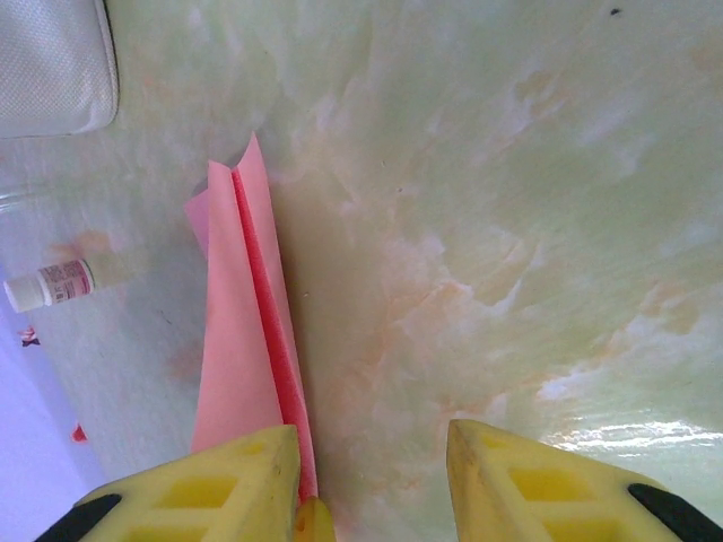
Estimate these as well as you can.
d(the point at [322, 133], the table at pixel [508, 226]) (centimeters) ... 6.3
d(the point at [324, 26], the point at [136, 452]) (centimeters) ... 45.8
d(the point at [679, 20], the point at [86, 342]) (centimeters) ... 49.7
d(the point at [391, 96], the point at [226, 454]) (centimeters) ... 8.9
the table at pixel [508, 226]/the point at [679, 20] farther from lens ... table at pixel [508, 226]
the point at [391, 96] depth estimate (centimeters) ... 11.1
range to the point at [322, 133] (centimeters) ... 13.1
